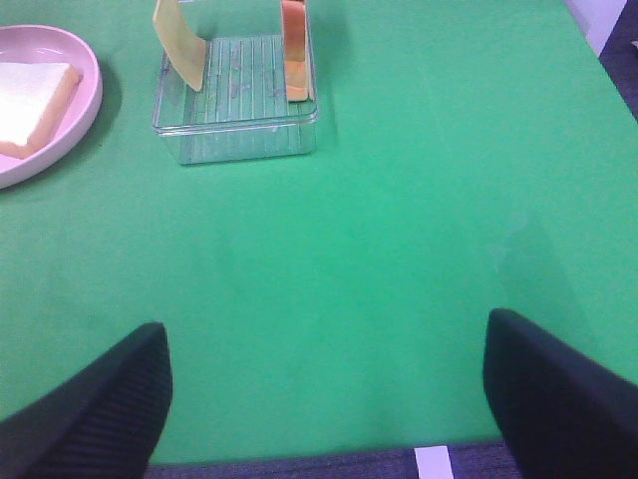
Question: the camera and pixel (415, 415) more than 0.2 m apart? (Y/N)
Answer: Y.

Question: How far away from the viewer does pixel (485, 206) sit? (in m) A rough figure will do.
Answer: Approximately 0.40 m.

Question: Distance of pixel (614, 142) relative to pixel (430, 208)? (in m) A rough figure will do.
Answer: Approximately 0.17 m.

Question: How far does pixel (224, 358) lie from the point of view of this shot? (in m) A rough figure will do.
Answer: Approximately 0.34 m.

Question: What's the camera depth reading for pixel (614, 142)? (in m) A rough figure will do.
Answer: Approximately 0.43 m.

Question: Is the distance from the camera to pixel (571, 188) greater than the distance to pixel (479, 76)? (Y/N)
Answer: N.

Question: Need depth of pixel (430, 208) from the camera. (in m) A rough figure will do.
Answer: Approximately 0.40 m.

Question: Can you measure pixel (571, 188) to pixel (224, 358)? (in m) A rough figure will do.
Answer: Approximately 0.30 m.

